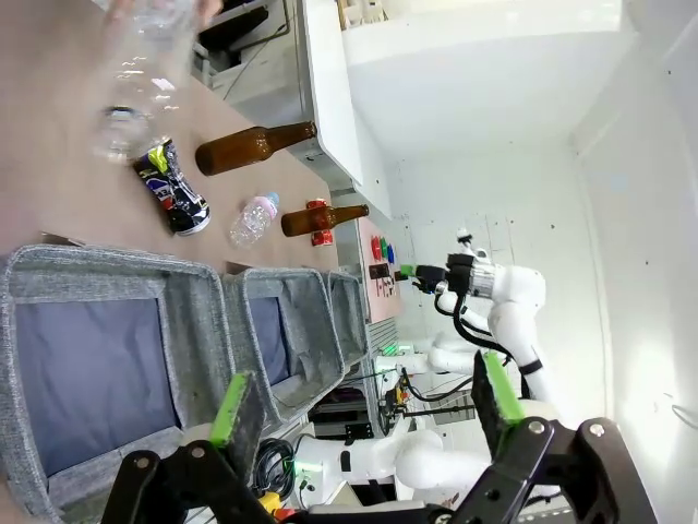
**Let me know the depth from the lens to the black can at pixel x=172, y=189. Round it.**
About 45 cm.

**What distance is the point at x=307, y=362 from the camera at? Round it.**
About 77 cm.

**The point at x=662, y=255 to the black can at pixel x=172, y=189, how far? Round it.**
About 265 cm.

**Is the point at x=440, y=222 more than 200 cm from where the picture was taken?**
Yes.

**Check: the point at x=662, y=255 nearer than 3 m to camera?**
Yes.

